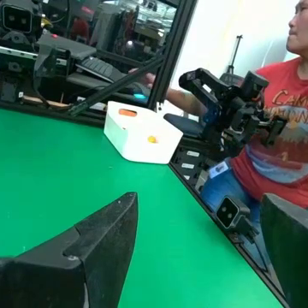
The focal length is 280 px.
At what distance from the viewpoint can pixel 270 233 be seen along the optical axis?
90 millimetres

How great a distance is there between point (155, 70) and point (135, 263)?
58.6cm

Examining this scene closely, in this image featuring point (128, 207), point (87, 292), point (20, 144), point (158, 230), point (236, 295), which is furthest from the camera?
point (20, 144)

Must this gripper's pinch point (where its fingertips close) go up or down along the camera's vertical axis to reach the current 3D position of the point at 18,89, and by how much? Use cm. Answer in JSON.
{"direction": "up", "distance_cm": 18.0}

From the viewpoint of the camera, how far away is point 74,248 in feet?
0.210

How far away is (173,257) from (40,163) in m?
0.290

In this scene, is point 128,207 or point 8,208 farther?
point 8,208

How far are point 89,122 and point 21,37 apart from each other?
29.9 cm

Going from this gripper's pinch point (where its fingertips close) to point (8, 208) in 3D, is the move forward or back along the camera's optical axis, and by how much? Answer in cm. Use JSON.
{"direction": "forward", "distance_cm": 26.0}

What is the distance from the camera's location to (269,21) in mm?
3157

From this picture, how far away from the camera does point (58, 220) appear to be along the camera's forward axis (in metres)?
0.376

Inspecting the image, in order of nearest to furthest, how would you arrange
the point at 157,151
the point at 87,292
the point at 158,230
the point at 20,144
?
the point at 87,292, the point at 158,230, the point at 20,144, the point at 157,151

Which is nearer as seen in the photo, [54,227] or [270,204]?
[270,204]

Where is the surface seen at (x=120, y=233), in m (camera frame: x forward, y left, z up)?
(0.083, 0.010, -0.024)

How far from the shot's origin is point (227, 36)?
3296 millimetres

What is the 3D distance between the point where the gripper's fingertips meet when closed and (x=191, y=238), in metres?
0.342

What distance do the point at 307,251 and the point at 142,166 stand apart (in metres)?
0.564

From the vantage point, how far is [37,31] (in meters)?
0.522

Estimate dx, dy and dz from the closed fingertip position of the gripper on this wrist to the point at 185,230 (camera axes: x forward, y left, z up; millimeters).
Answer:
(338, -34, -104)

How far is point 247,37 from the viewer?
3261 millimetres

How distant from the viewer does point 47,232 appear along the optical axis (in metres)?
0.350

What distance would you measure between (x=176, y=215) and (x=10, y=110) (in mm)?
483

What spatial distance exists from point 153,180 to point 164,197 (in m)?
0.064

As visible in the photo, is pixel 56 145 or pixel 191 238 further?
pixel 56 145

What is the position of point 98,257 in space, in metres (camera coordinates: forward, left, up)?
(0.068, 0.013, -0.025)

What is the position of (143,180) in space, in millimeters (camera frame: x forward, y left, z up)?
(566, 21, -53)

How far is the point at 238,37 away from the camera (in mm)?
3277
